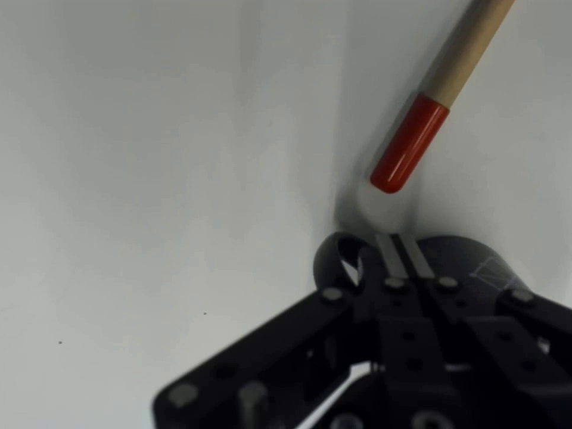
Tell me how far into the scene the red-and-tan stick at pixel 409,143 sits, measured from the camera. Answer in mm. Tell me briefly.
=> 206 millimeters from the camera.
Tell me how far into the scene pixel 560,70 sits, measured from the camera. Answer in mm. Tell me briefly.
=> 198 millimeters from the camera.
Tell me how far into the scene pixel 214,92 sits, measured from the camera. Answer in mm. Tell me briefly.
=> 227 millimeters from the camera.
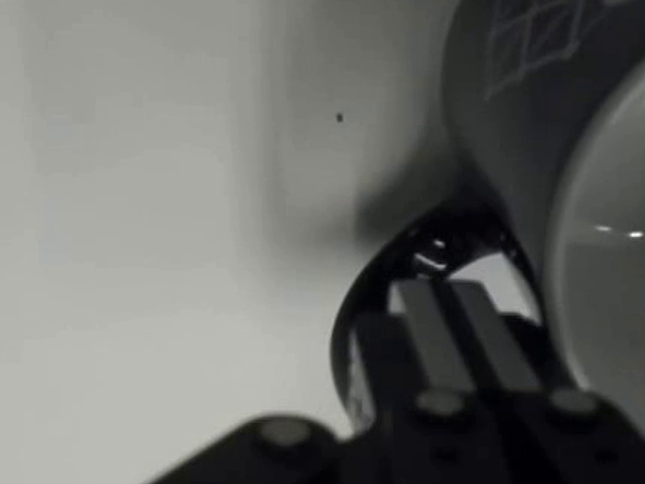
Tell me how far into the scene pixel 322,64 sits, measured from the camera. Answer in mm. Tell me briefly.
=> 242 millimeters from the camera.
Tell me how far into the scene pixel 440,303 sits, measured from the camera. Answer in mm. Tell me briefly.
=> 163 millimeters from the camera.
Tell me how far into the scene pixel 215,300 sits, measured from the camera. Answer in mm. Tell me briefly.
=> 264 millimeters from the camera.
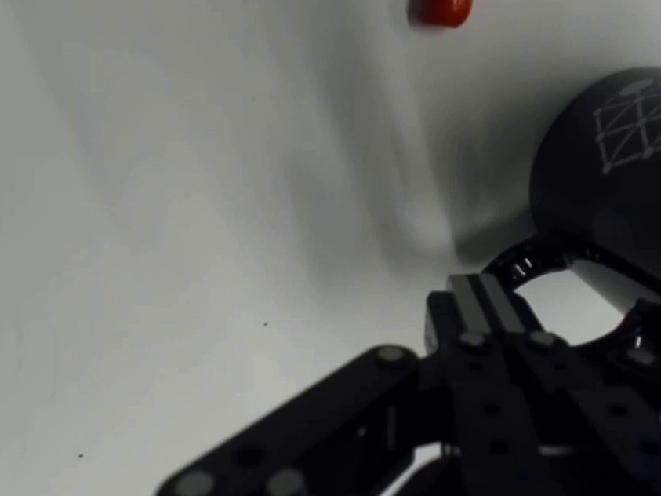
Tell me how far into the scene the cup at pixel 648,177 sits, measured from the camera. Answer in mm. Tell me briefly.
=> 149 millimeters from the camera.
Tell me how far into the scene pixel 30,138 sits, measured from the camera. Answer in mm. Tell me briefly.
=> 208 millimeters from the camera.
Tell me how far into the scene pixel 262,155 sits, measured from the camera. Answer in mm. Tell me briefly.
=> 212 millimeters from the camera.
